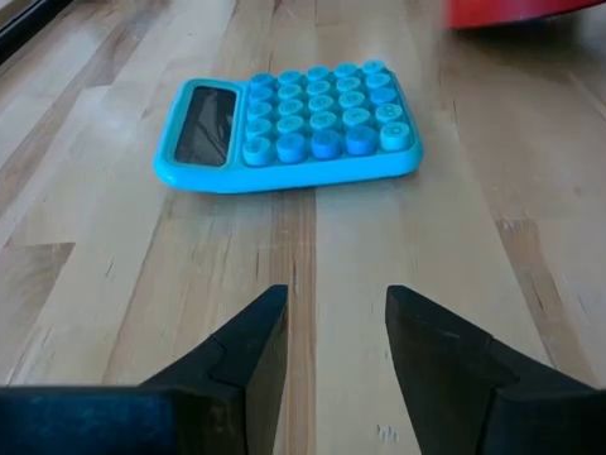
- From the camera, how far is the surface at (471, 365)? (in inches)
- Roughly 2.5 in from the viewpoint.
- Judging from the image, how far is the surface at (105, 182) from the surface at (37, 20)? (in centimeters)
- About 38.0 cm, straight-line.
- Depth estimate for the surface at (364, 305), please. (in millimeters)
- Close to 187 mm.
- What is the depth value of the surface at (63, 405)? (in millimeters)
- About 35 mm from the camera.
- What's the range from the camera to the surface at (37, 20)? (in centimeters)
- 50.3 cm, roughly.
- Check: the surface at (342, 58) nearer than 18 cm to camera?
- no
